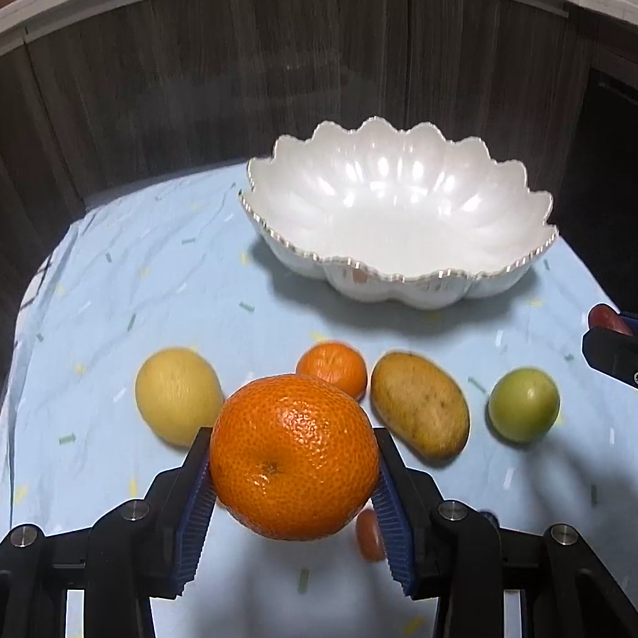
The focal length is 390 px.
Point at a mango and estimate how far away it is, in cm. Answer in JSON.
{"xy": [421, 405], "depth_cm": 21.2}
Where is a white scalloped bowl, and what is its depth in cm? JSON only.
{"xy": [507, 218], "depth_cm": 33.0}
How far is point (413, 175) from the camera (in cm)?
39.7
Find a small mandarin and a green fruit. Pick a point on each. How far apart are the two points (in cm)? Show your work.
Small mandarin: at (332, 366), depth ≈ 23.3 cm
Green fruit: at (524, 405), depth ≈ 19.7 cm
Difference in the image plane ≈ 11.4 cm
Depth difference = 23.3 − 19.7 = 3.6 cm
Straight-line distance = √(difference in the image plane² + depth difference²) = √(11.4² + 3.6²) = 12.0 cm
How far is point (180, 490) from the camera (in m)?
0.082
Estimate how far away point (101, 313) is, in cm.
31.6
